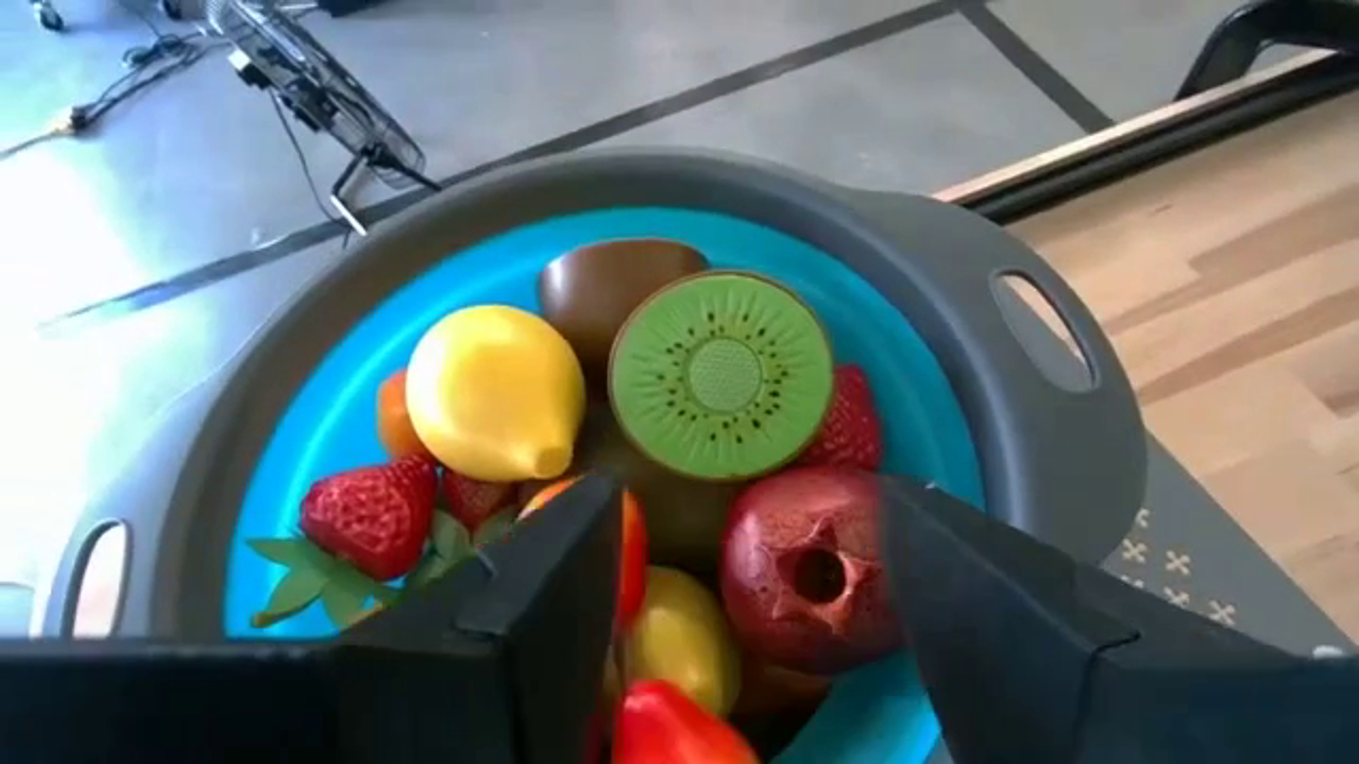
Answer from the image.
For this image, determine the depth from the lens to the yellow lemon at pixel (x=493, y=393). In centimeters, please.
16 cm
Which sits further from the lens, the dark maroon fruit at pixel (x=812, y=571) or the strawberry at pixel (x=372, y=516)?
The strawberry
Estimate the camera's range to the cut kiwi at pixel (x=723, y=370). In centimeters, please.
16 cm
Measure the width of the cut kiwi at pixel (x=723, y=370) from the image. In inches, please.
2 in
